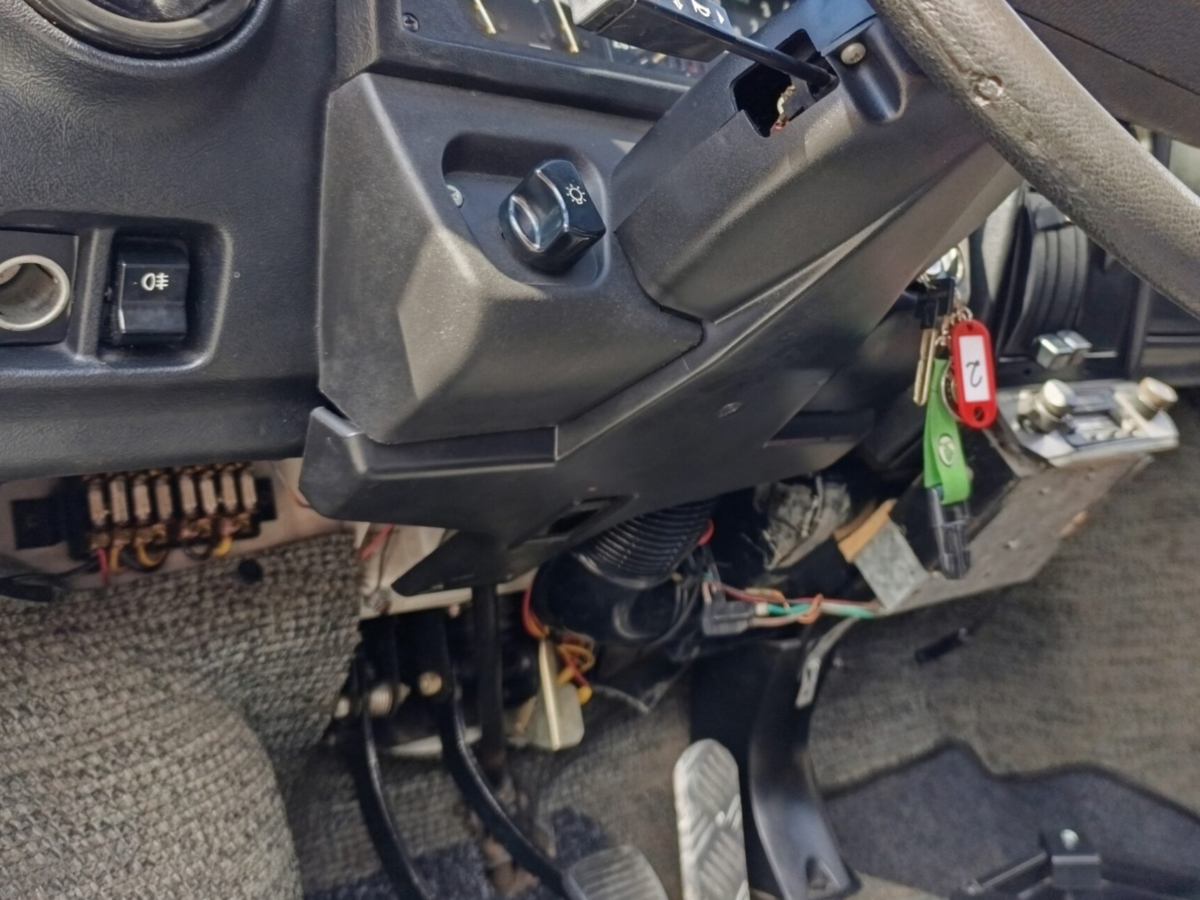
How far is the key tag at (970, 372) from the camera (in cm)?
57.0
